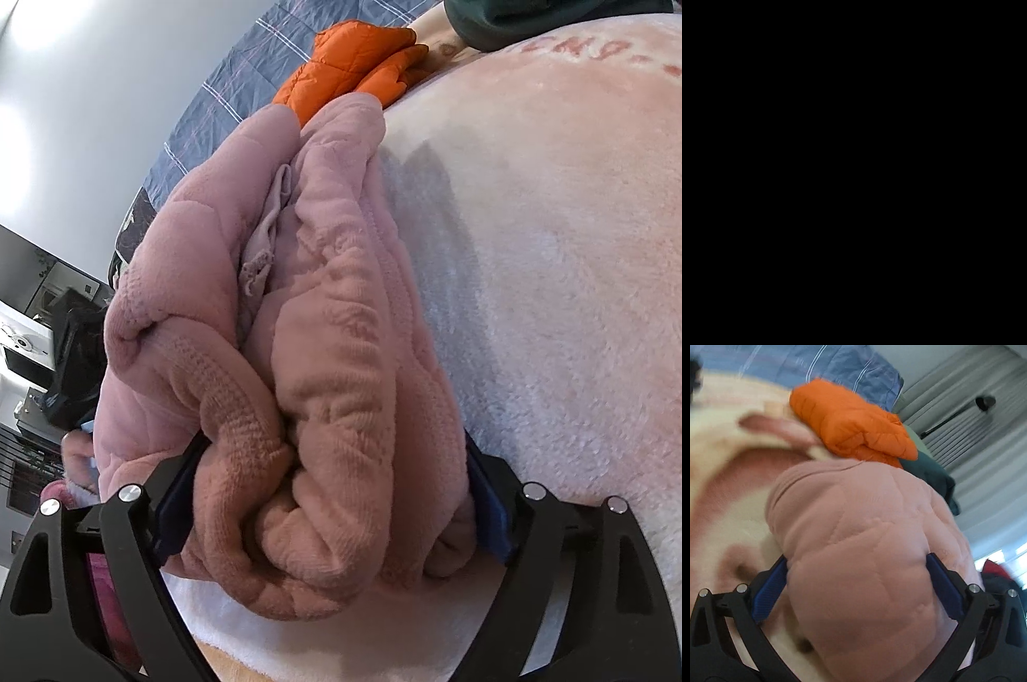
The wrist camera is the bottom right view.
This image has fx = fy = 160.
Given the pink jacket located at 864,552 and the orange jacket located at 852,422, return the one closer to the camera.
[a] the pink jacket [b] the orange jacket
a
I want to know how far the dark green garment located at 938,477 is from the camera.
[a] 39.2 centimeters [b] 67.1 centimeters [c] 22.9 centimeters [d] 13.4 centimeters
a
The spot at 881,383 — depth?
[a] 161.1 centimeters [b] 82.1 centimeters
b
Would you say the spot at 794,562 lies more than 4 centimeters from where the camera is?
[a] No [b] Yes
b
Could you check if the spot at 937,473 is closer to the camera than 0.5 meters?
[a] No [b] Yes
b
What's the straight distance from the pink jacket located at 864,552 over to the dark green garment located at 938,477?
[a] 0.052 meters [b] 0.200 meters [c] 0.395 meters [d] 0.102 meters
c
